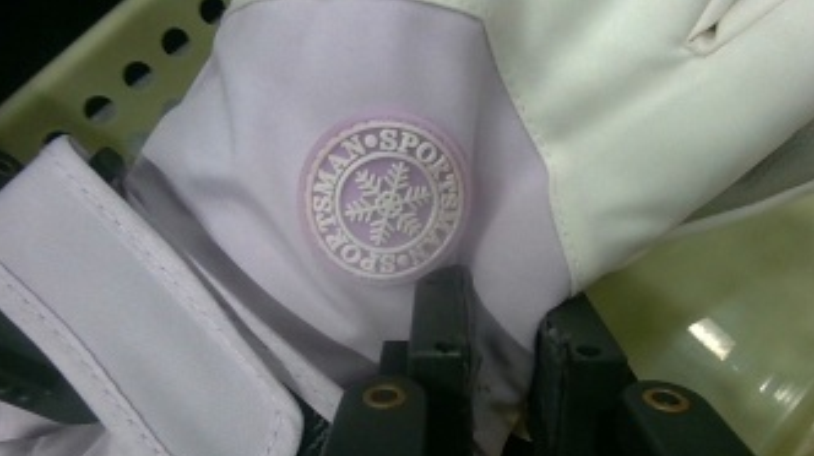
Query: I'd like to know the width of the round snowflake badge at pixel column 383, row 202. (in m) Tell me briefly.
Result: Looks like 0.027m.
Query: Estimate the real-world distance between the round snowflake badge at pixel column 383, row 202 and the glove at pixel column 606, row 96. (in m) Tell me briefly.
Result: Roughly 0.041m in a straight line.
